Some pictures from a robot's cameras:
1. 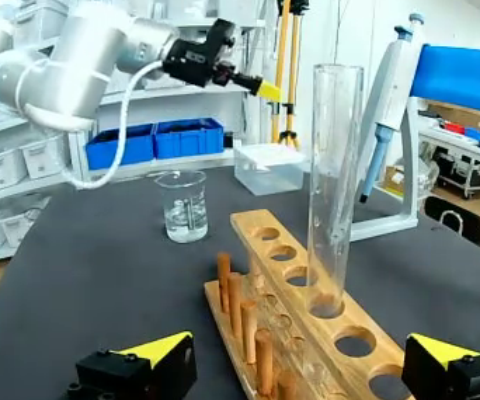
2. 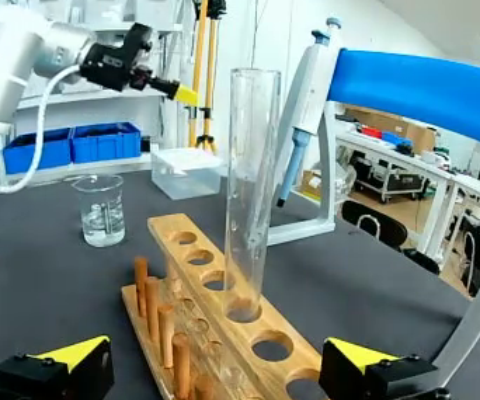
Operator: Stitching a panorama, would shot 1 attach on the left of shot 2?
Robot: Yes
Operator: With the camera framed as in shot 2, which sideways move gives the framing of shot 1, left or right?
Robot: Left
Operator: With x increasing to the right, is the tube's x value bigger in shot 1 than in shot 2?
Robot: Yes
